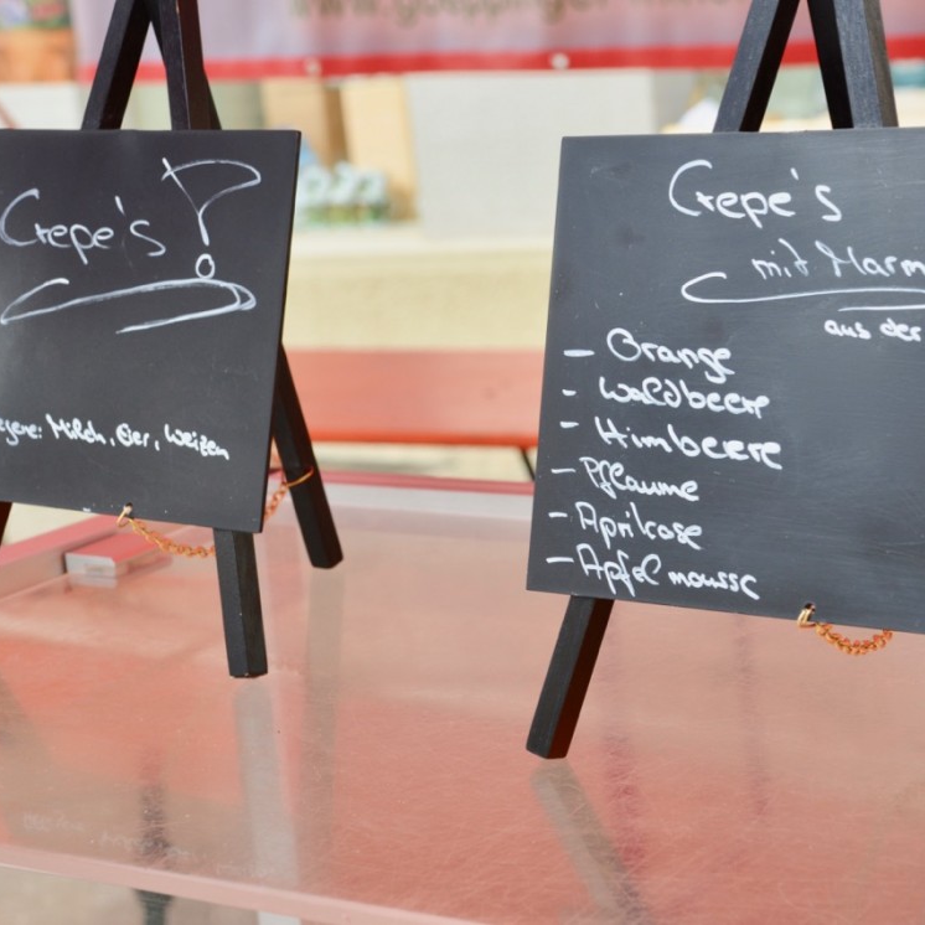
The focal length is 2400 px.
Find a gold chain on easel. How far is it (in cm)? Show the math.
Location: (201, 549)
Edge pixels: (117, 527), (316, 473)
Size in the image = √((316 - 117)² + (527 - 473)²) = 206 px
True size ≈ 9.8 cm
Distance = focal length · true size / size in the image = 2400 · 9.8 / 206 = 114.2 cm
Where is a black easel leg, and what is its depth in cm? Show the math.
Location: (299, 466)
Edge pixels: (279, 350), (327, 567)
Size in the image = √((327 - 279)² + (567 - 350)²) = 222 px
True size ≈ 11.3 cm
Distance = focal length · true size / size in the image = 2400 · 11.3 / 222 = 122.2 cm
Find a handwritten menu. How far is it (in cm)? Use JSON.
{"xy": [799, 373], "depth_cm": 94.8}
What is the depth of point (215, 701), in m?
1.06
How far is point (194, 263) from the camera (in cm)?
111.0
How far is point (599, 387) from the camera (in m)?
0.98
